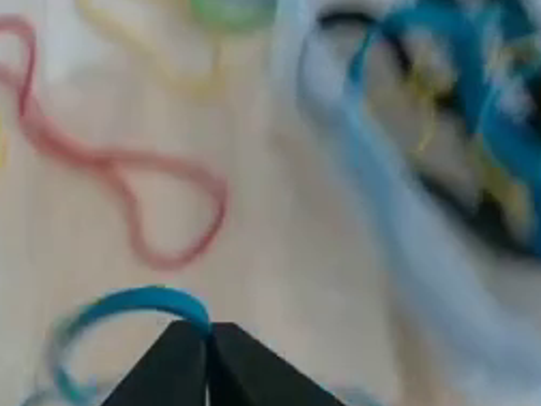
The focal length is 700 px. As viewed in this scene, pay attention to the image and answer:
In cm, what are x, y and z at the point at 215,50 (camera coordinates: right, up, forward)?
(-2.5, 6.7, 31.3)

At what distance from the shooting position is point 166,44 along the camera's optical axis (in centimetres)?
31.1

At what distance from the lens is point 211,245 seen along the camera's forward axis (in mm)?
274

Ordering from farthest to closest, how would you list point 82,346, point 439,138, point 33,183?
point 439,138 > point 33,183 > point 82,346

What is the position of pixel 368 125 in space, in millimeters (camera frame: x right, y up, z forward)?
(37, 30, 291)

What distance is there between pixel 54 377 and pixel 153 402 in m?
0.182

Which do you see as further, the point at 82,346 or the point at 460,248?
the point at 460,248

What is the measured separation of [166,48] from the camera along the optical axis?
309mm

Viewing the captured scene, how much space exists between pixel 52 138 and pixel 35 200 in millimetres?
29

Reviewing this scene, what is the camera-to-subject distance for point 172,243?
0.889ft

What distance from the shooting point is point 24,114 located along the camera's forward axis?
0.927 ft

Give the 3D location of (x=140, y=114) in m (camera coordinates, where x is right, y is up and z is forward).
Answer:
(-0.055, 0.037, 0.293)

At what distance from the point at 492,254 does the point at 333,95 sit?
9.0 cm

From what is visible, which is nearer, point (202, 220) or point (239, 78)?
point (202, 220)

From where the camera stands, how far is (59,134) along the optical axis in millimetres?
282

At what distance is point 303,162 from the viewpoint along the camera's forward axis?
0.297m

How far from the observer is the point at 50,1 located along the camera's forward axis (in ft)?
1.014

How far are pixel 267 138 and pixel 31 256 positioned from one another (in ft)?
0.358

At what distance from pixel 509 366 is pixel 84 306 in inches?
6.27

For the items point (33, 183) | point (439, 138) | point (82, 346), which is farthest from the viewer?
point (439, 138)

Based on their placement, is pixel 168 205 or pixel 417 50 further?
pixel 417 50

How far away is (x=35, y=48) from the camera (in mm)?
297

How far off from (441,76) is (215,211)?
10.8 centimetres
